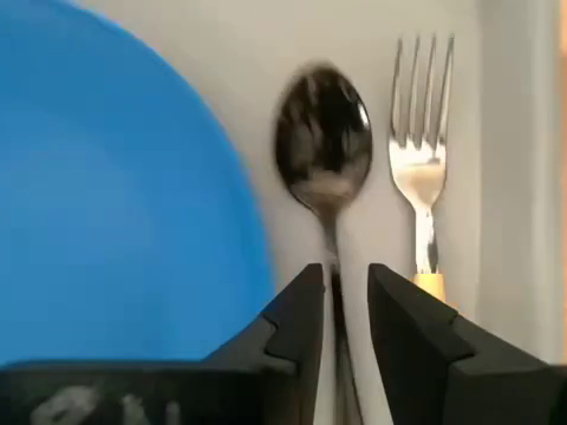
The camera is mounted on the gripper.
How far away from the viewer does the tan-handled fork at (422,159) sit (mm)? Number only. 164
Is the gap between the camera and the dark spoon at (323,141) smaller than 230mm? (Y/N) Y
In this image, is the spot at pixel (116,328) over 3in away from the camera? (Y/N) Y
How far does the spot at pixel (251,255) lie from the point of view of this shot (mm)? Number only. 142
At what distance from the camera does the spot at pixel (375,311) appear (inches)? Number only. 3.6
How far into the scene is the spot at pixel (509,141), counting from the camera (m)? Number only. 0.149
